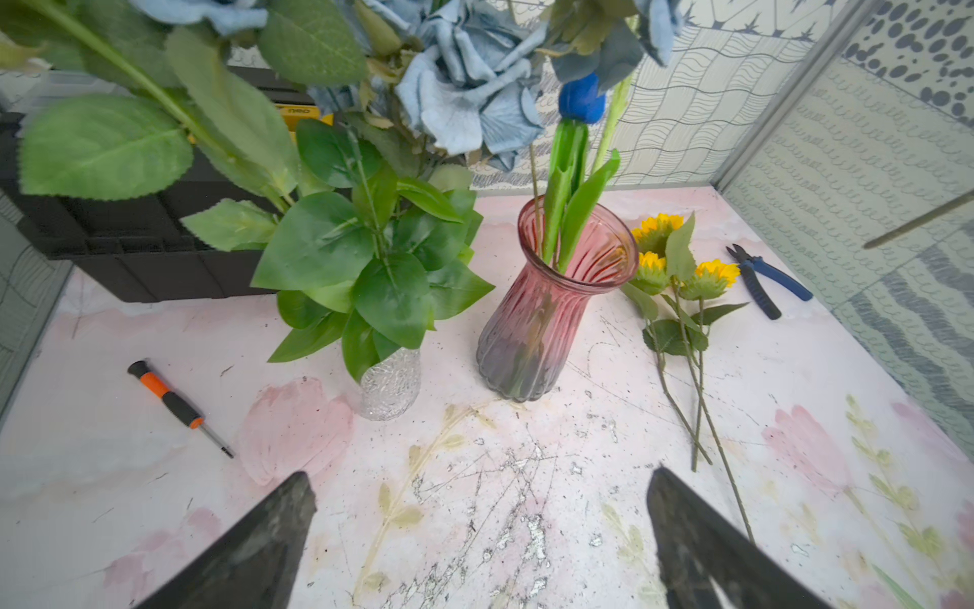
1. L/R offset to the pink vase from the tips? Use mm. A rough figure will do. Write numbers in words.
Forty-six millimetres right.
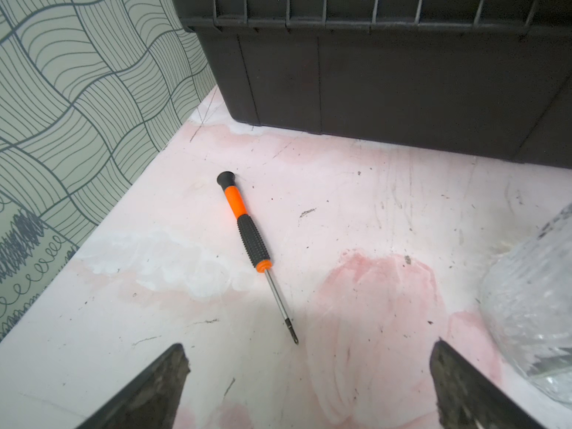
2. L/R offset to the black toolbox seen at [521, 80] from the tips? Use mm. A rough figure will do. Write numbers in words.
One hundred forty-one millimetres right.
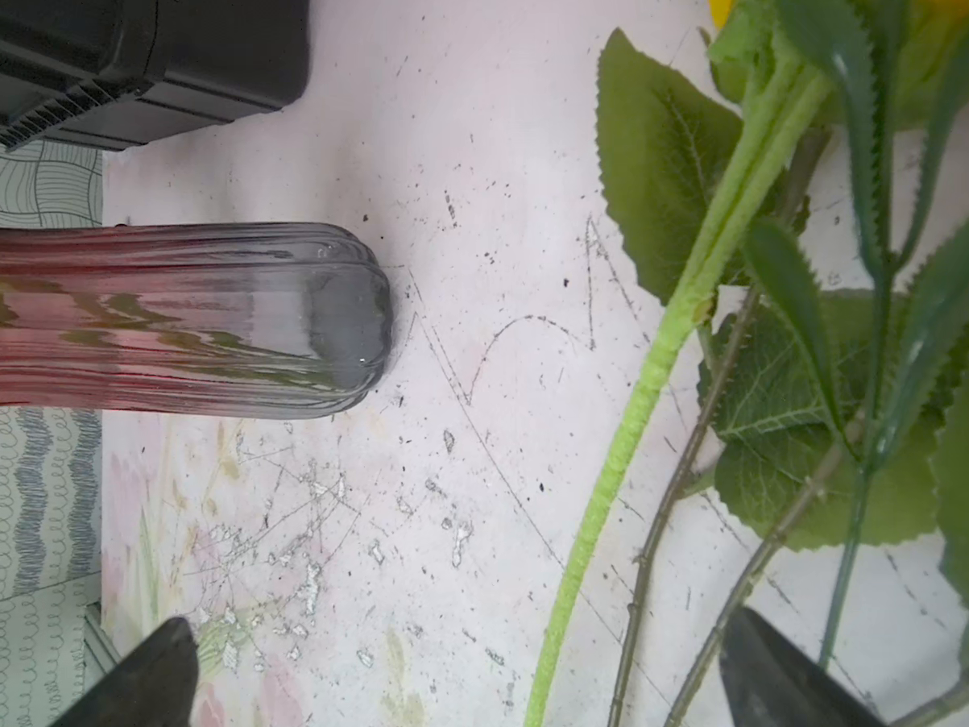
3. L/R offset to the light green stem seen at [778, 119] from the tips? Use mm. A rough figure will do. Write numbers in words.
Seventy millimetres right.
